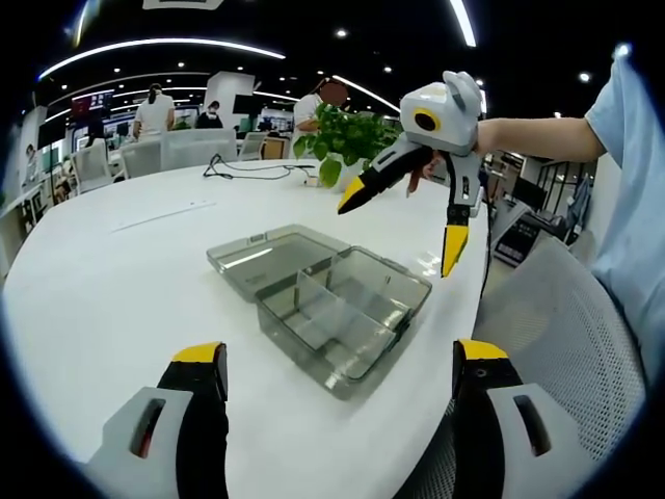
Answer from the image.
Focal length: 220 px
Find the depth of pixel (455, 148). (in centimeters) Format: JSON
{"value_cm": 17.8}
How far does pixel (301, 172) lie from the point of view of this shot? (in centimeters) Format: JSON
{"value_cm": 95.1}
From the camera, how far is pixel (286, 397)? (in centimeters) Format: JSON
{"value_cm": 14.3}
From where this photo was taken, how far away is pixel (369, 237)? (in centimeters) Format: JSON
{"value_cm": 44.2}
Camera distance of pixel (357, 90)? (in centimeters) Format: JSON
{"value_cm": 450.0}
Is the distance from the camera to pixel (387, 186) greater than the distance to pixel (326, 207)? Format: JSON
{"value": false}
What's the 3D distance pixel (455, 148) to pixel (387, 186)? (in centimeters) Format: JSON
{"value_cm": 9.6}
